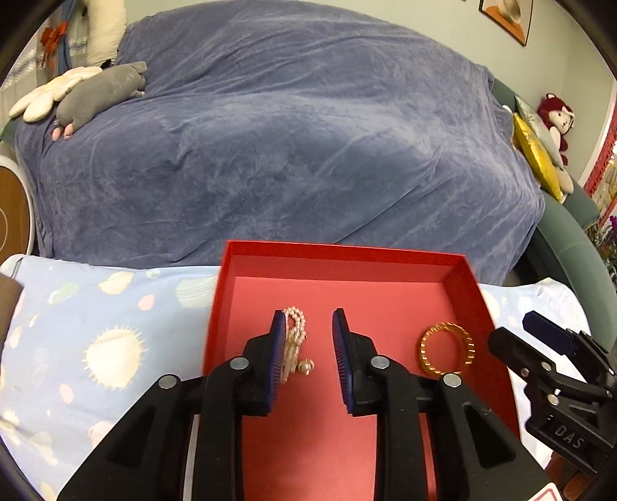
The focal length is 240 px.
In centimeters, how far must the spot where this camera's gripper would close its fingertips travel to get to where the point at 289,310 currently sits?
7.5

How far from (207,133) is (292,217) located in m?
0.31

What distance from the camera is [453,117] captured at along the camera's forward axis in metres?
0.76

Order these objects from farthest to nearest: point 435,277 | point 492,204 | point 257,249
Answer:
point 492,204, point 435,277, point 257,249

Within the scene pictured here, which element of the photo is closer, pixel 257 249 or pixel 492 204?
pixel 257 249

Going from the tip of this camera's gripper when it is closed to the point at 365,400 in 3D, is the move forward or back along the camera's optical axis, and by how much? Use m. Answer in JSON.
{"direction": "back", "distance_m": 0.065}

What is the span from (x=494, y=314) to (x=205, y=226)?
682 millimetres

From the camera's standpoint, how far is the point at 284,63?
64.9 cm

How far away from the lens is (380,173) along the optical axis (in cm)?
57.0

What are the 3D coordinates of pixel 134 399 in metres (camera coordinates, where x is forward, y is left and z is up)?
(0.128, 0.141, -0.113)

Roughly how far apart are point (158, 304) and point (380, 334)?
207 mm

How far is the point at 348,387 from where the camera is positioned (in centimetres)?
7.2

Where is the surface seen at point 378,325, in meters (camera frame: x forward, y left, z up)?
(0.210, -0.064, -0.062)

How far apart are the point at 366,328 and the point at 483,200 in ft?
2.38

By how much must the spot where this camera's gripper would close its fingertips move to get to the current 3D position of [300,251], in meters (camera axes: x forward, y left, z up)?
(0.071, 0.008, 0.042)

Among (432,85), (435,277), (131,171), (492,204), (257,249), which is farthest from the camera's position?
(432,85)

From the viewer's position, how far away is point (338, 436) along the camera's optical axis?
5.69 inches

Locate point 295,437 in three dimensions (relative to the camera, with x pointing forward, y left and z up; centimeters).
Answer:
(14.0, 1.1, -13.2)

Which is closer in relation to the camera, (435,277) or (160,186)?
(435,277)

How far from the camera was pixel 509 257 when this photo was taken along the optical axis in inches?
29.03

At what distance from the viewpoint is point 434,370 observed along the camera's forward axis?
0.18 metres

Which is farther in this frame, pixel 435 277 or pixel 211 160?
pixel 211 160

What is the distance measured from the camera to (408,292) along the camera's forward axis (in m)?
0.24

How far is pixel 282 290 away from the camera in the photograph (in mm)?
220

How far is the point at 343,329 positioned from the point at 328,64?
3.145ft

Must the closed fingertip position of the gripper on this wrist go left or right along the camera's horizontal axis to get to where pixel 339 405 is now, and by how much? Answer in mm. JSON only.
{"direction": "right", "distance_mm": 23}

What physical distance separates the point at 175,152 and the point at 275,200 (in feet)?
0.98
